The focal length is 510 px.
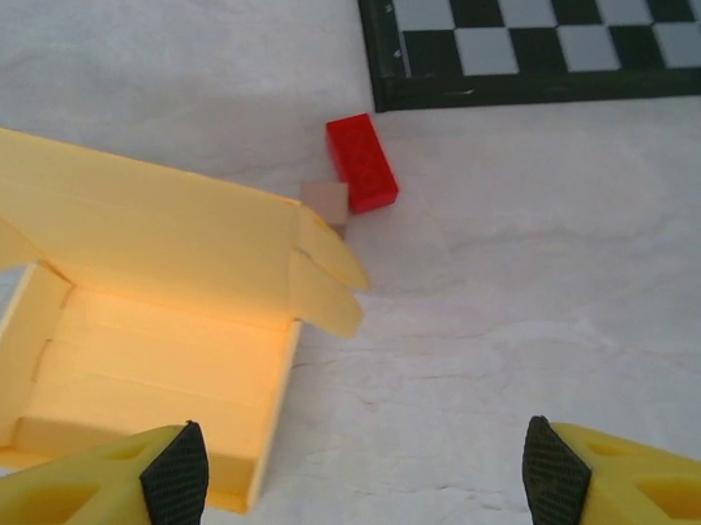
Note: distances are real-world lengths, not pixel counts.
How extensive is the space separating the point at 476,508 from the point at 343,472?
83 mm

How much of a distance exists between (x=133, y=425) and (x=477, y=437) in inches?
8.19

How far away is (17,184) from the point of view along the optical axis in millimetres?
194

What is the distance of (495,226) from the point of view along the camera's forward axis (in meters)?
0.364

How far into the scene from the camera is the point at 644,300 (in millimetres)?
357

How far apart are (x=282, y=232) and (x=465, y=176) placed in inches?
8.91

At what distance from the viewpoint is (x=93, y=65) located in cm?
37.6

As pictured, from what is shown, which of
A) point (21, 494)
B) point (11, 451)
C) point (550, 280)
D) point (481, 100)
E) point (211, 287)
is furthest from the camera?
point (481, 100)

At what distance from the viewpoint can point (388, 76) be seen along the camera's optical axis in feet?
1.141

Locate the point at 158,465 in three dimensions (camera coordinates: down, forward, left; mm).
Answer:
(30, 75, 28)

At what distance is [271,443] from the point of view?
0.302 metres

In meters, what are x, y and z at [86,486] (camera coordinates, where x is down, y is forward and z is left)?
(0.031, 0.070, 0.036)

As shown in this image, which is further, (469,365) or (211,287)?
(469,365)

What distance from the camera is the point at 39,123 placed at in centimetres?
35.8

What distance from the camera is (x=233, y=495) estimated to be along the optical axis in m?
0.291

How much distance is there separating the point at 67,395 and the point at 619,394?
1.140 feet

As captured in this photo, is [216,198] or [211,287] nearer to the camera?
[216,198]

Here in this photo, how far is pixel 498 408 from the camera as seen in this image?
0.325 meters

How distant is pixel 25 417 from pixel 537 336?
1.051 ft

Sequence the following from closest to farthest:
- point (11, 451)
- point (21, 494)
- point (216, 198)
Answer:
point (21, 494) < point (216, 198) < point (11, 451)

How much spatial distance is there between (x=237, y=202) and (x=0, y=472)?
0.801 feet

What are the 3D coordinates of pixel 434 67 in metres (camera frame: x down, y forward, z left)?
(-0.136, 0.354, -0.059)

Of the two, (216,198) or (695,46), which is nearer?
(216,198)
